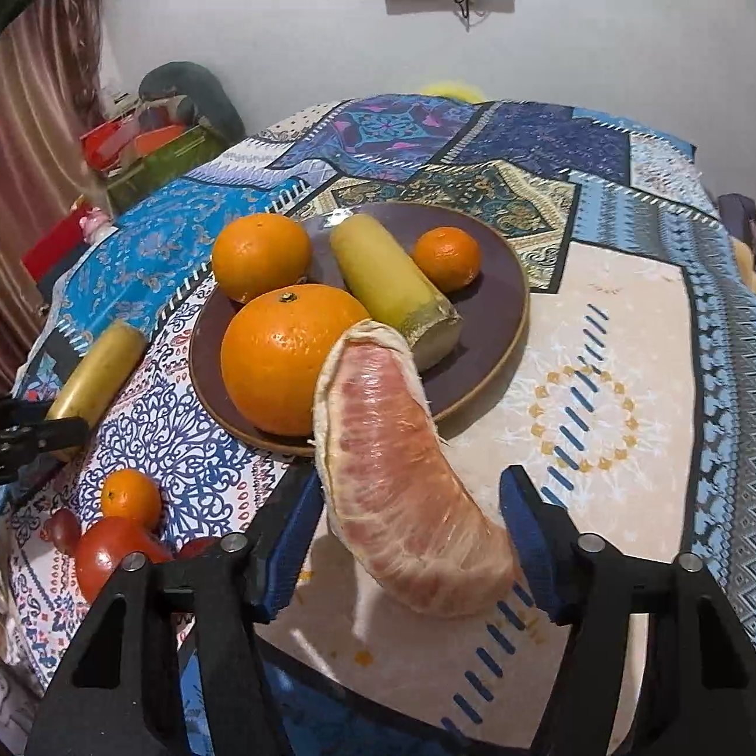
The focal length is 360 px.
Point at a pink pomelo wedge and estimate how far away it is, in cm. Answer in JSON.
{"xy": [398, 507], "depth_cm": 10.0}
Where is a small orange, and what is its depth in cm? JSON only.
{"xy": [447, 256], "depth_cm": 17.5}
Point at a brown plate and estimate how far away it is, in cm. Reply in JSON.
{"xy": [492, 308], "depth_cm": 17.4}
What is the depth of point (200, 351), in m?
0.181
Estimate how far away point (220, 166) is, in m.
0.368
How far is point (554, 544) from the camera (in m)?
0.073
